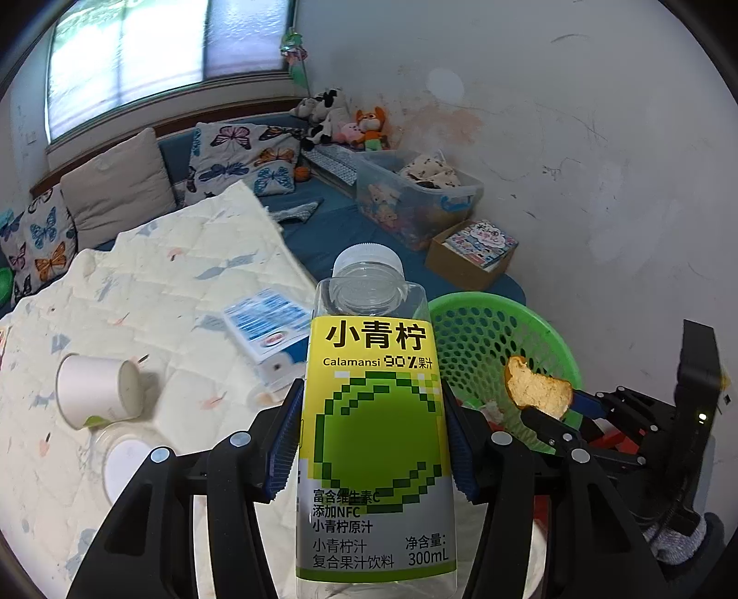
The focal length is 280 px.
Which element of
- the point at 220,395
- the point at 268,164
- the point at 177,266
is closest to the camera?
the point at 220,395

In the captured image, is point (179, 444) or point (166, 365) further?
point (166, 365)

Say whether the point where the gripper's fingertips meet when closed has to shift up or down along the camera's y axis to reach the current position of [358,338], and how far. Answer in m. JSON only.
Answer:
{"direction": "up", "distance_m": 0.025}

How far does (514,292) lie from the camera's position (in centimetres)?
86.8

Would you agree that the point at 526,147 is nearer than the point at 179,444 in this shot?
No

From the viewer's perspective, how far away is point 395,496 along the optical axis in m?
0.08

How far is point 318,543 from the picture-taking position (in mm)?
64

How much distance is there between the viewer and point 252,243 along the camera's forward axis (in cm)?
37.9

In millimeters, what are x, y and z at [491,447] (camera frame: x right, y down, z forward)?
(37, 40, 72)

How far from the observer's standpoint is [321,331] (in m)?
0.11

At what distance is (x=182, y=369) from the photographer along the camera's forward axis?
0.23 meters

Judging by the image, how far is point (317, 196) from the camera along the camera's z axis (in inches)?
48.04

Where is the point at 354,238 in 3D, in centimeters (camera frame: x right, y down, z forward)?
(-4.7, -25.7, 96.0)

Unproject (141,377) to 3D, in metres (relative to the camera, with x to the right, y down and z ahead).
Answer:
(-0.231, 0.065, 0.216)

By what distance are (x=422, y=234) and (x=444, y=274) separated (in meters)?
0.16

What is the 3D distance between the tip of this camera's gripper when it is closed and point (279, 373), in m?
0.08

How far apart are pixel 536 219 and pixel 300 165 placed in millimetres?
1206

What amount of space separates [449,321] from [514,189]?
0.68 meters

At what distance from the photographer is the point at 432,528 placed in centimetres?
6.9

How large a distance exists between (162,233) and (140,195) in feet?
3.33

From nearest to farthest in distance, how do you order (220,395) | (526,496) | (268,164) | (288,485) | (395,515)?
(526,496), (395,515), (288,485), (220,395), (268,164)

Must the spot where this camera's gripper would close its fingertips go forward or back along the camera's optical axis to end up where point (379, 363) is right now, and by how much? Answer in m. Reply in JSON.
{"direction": "back", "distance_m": 0.027}

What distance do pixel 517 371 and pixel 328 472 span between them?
7.33 inches

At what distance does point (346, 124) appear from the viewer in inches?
47.42

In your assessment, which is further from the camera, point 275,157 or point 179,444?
point 275,157

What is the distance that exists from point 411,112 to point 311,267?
82.9 centimetres

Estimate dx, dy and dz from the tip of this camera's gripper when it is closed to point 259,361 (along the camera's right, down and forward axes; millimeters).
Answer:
(-71, -4, 44)
